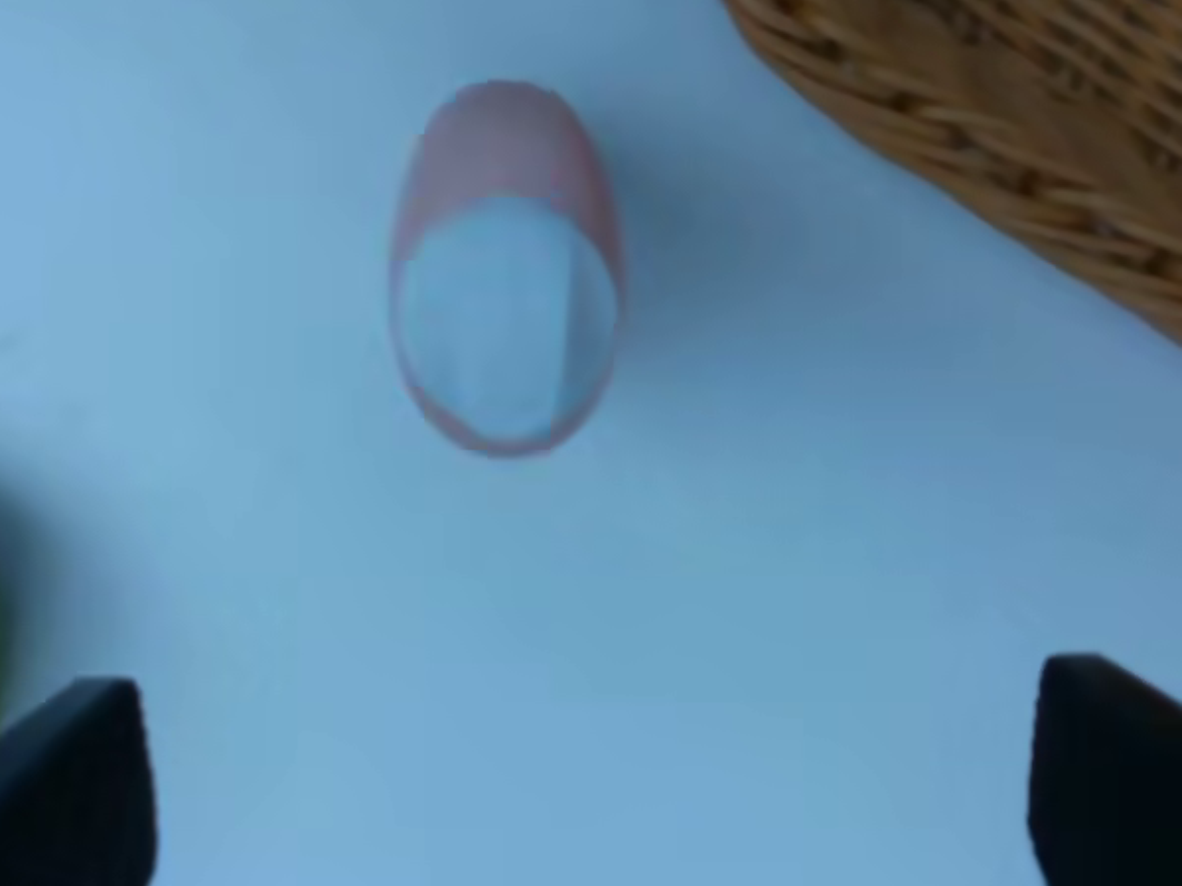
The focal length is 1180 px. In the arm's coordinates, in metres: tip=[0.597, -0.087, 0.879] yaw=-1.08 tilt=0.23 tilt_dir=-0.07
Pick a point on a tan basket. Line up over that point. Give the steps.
Tan basket: pixel (1013, 72)
Spot straight below the gripper: (484, 430)
Offset right in the picture ≈ 0.119 m
Offset up in the picture ≈ 0.078 m
Picture right, in the arm's axes = (cos(yaw), sin(yaw)) = (cos(-1.08), sin(-1.08)) = (0.471, -0.882)
Picture up, in the arm's axes = (-sin(yaw), cos(yaw)) = (0.882, 0.471)
Move = offset right * picture right + offset up * picture up = 0.119 * (0.471, -0.882) + 0.078 * (0.882, 0.471) = (0.125, -0.068) m
New position = tip + move = (0.597, -0.087) + (0.125, -0.068) = (0.722, -0.155) m
Distance to move = sqrt(0.125^2 + (-0.068)^2) = 0.142 m
Lined up already (within 0.02 m)? 0.142 >= 0.02, so no
